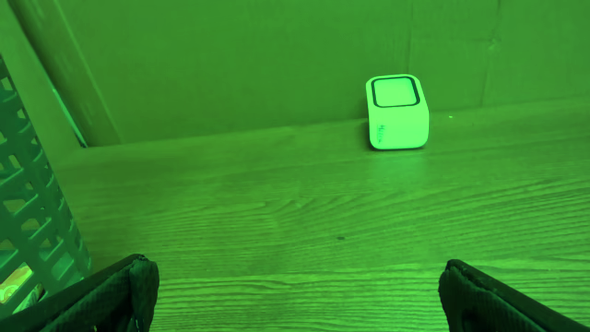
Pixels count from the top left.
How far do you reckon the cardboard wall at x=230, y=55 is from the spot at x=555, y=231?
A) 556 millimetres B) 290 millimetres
A
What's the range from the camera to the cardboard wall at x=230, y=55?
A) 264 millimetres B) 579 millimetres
B
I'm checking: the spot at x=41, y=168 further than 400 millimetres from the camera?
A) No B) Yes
A
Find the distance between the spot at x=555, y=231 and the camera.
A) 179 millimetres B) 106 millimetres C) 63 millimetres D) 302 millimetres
D
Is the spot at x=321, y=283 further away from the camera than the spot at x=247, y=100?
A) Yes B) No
B
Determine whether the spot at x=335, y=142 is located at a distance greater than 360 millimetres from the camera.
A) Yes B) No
A
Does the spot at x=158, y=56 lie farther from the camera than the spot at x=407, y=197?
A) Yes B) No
A
